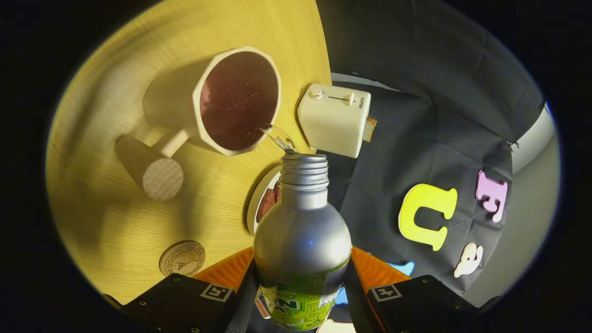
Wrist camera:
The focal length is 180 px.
### how far is point (x=322, y=274) from point (x=322, y=286) in real life
It comes to 16 millimetres.

### how far apart point (x=417, y=170) and point (x=351, y=103)
Estimated: 505 millimetres.

### So how far away from us is point (x=417, y=170) in this picture?
I'd say 608 millimetres.

